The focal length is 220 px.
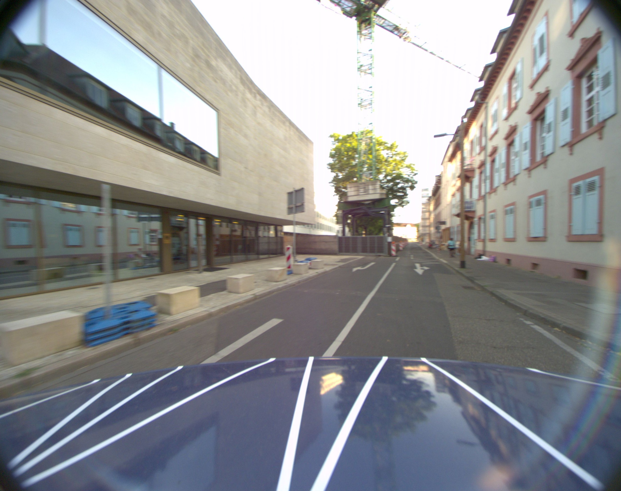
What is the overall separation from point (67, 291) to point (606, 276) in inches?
608

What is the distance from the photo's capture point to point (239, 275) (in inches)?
401

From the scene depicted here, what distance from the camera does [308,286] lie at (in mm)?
8497

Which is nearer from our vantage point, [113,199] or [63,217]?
[113,199]

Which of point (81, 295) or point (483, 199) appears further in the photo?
point (483, 199)

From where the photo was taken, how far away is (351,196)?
2697cm

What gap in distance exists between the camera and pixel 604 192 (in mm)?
5767

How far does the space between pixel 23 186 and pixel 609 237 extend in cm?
1467

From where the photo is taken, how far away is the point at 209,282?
8677 millimetres

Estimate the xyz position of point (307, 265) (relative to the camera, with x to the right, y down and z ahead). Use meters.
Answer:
(-0.20, 0.95, 11.47)

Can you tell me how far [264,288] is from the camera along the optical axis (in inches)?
306

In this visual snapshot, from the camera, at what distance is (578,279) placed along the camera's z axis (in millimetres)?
6791

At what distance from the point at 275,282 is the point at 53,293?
22.6ft

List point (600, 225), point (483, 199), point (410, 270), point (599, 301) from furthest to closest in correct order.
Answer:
1. point (483, 199)
2. point (410, 270)
3. point (600, 225)
4. point (599, 301)

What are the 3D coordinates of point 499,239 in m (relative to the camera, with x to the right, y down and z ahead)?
(10.97, -0.52, 12.74)

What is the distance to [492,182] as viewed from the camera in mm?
14046

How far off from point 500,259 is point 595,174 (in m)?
7.57

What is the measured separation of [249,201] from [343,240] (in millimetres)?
12867

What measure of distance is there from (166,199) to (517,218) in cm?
1514

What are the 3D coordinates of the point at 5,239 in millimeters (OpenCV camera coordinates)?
(-65074, -1801, 46404)

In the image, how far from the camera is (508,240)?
37.5ft

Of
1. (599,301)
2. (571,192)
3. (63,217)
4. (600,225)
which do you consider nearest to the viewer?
(599,301)

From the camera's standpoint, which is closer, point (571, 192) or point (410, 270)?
point (571, 192)
